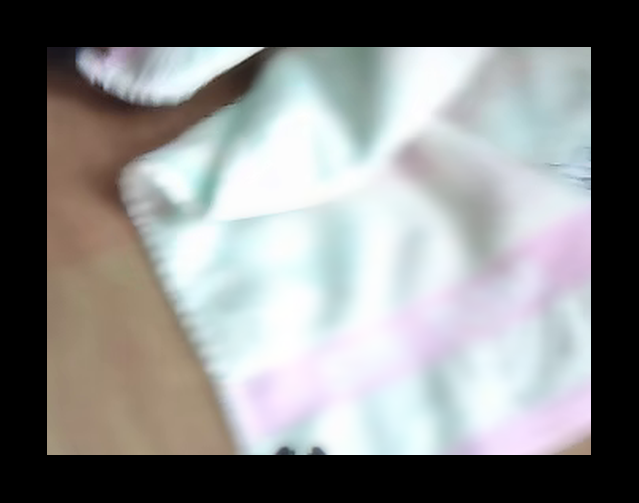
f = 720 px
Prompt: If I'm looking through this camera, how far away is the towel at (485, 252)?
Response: 10 inches.

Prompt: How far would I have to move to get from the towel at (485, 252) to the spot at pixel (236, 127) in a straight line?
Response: 4 inches.

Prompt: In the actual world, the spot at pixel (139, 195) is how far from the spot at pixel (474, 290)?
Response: 5 inches.

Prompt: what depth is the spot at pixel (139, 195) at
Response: 12 inches.

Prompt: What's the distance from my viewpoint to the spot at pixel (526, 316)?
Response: 10 inches.

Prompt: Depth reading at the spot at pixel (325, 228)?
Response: 11 inches.

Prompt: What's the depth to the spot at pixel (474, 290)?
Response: 10 inches.

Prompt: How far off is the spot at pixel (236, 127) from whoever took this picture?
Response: 11 inches.

